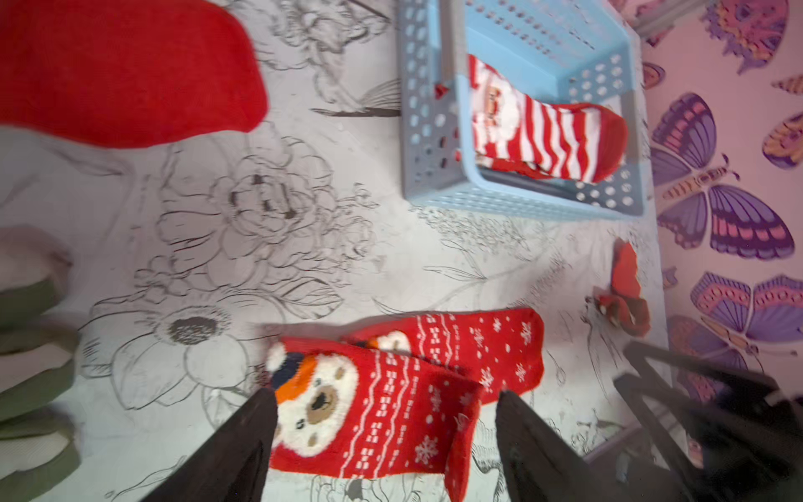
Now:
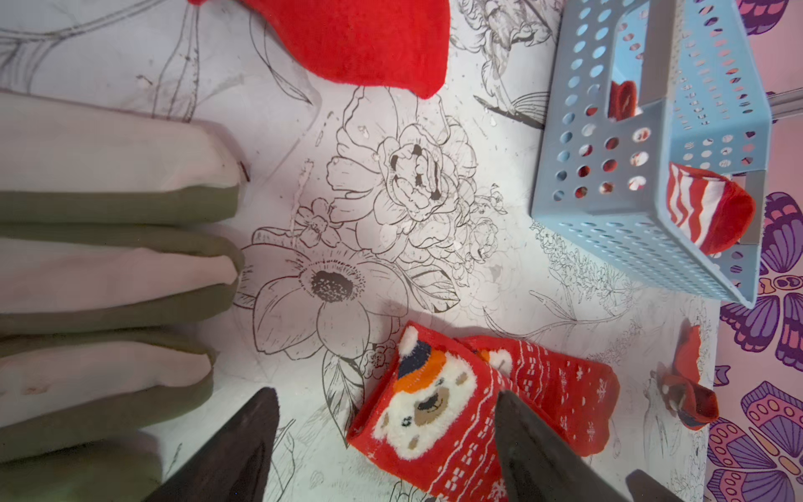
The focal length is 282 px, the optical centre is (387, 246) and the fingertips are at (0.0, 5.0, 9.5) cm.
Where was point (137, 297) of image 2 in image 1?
out of view
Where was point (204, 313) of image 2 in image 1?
[45, 398]
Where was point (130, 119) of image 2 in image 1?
out of view
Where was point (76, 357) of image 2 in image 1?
out of view
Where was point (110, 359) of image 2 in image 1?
out of view
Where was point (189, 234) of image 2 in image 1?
[7, 335]
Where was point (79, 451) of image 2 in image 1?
out of view
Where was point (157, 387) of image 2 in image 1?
[14, 474]
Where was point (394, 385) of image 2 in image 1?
[276, 397]
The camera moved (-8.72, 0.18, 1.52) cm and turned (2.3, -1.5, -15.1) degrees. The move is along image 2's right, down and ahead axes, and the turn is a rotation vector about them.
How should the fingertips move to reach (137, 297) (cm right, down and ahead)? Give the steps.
Same point in image 1: out of view, so can't triangulate
Depth ~ 9.7 cm
Right of the camera = (x - centre x) * depth / focal length = (137 - 387) * 9.7 / 282 = -8.6 cm
Down from the camera = (y - centre y) * depth / focal length = (297 - 246) * 9.7 / 282 = 1.8 cm
Offset = (right, down, depth) - fingertips = (-8.6, 1.8, 9.7) - (0.0, 5.0, 9.5) = (-8.6, -3.2, 0.2) cm
Would the fingertips close on that exact spot? no
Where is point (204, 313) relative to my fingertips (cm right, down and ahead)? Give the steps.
Same point in image 1: (45, 398)
Lens distortion: small
With the camera's turn undone = (45, 398) rotated by (-2.3, 1.5, 15.1) degrees = (29, 315)
Parallax in x = 29 - 204 = -175 px
Pixels from centre = 29 - 387 = -358 px
Depth = (focal length * move right - pixels from centre * move ahead) / parallax = (282 * (-8.72) - (-358) * 1.52) / (-175) = (-2459.04 - (-544.16)) / (-175) = -1914.88 / (-175) = 10.9 cm
Right of the camera = (x - centre x) * depth / focal length = (204 - 387) * 10.9 / 282 = -7.1 cm
Down from the camera = (y - centre y) * depth / focal length = (313 - 246) * 10.9 / 282 = 2.6 cm
Offset = (right, down, depth) - fingertips = (-7.1, 2.6, 10.9) - (0.0, 5.0, 9.5) = (-7.1, -2.4, 1.4) cm
Would the fingertips close on that exact spot? no
